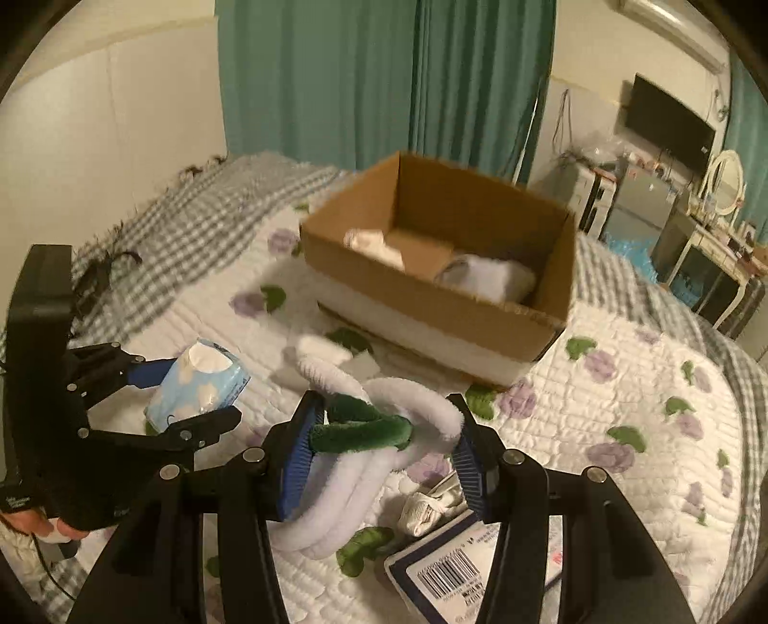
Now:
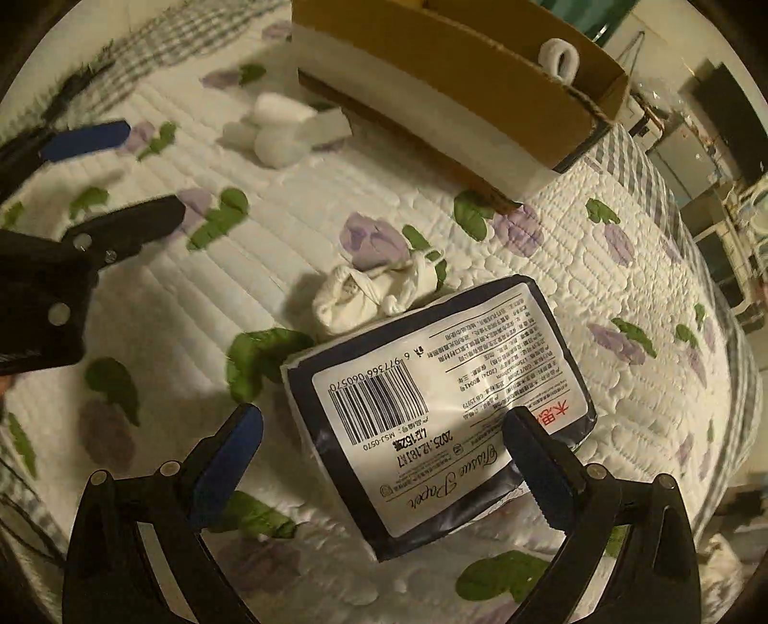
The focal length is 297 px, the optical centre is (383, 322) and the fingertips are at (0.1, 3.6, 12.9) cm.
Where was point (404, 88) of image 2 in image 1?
[410, 328]
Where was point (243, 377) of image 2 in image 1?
[348, 560]
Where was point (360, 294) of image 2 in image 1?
[433, 512]
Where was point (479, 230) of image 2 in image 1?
[488, 413]
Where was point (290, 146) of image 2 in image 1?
[340, 390]
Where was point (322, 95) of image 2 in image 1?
[339, 320]
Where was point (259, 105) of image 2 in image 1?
[301, 348]
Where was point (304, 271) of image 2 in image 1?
[387, 494]
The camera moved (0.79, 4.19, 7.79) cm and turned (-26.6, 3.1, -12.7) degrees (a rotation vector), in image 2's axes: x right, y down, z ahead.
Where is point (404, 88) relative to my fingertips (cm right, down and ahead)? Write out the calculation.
Same point in image 1: (410, 328)
Lens distortion: too large to triangulate
Depth by eye ~ 13.6 cm
Right of the camera ~ 1.3 cm
Down from the camera ~ -14.0 cm
From the fingertips = (right, down, depth) - fingertips = (1.3, -14.0, 13.6) - (0.1, 3.6, 12.9) = (1.2, -17.6, 0.7) cm
Between the fingers? no
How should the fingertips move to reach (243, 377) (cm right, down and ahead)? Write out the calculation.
Same point in image 1: (348, 560)
Lens distortion: too large to triangulate
Depth by eye ~ 12.7 cm
Right of the camera ~ -6.6 cm
Down from the camera ~ 2.6 cm
From the fingertips = (right, down, depth) - fingertips = (-6.6, 2.6, 12.7) - (0.1, 3.6, 12.9) = (-6.7, -1.0, -0.2) cm
Between the fingers? no
